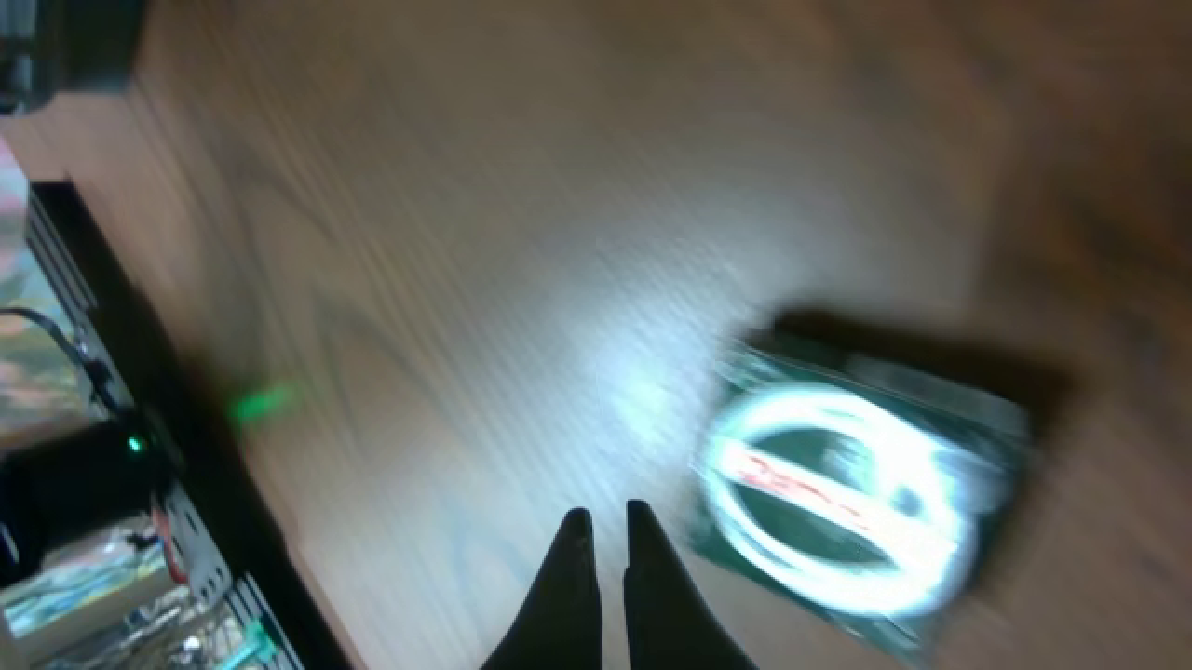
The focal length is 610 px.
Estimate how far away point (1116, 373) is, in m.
0.124
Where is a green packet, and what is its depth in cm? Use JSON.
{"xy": [863, 456], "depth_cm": 13.1}
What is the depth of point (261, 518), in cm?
36.9
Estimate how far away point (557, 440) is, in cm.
21.7
